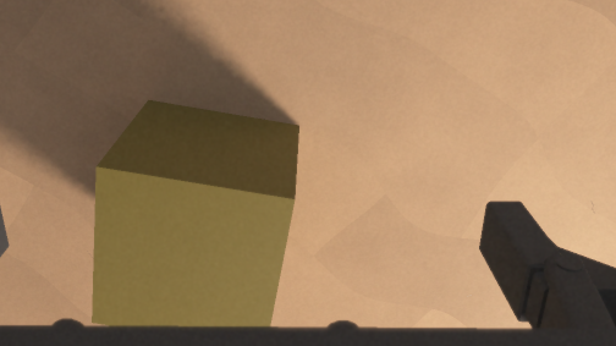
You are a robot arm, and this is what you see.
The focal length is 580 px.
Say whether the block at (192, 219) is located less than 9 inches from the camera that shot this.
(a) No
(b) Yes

(b) Yes

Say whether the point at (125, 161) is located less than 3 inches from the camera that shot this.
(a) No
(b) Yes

(a) No

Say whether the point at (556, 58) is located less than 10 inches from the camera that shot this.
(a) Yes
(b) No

(a) Yes

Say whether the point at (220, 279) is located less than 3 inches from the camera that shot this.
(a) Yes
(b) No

(b) No

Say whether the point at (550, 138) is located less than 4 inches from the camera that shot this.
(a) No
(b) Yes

(a) No

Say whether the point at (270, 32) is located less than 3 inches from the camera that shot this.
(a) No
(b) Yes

(a) No

